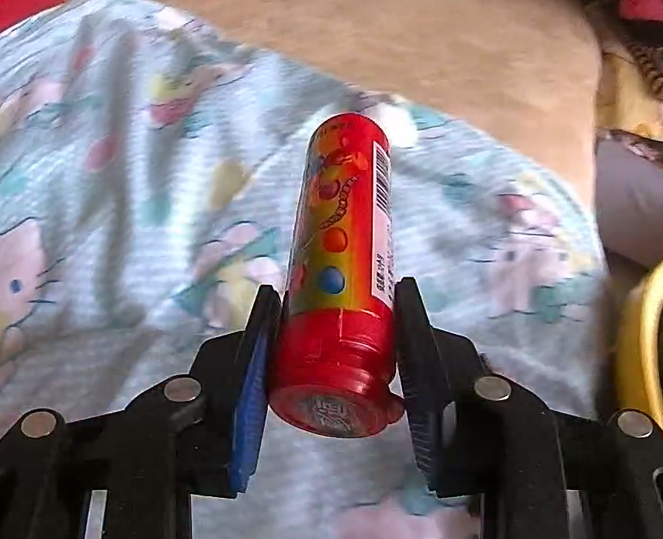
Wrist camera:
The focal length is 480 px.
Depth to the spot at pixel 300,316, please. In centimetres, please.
around 10.2 centimetres
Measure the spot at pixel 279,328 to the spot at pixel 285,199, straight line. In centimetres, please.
around 18.9 centimetres
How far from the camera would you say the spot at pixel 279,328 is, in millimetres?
around 106 millimetres
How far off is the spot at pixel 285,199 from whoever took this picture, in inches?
around 11.3 inches
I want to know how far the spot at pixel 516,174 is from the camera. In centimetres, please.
around 35.6 centimetres
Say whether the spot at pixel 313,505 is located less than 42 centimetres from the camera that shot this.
yes
